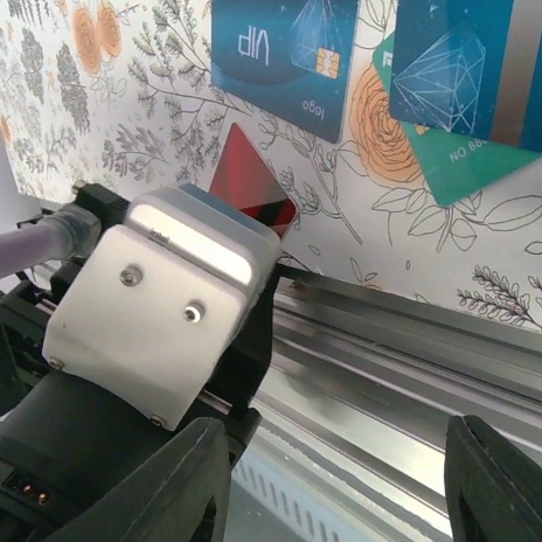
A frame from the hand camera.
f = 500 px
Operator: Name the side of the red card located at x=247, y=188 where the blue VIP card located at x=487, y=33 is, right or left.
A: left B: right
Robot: B
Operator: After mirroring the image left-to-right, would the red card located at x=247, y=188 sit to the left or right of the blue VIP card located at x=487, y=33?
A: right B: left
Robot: A
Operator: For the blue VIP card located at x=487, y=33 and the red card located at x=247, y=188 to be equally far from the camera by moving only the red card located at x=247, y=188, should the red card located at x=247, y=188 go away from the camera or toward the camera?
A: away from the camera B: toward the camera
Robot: B
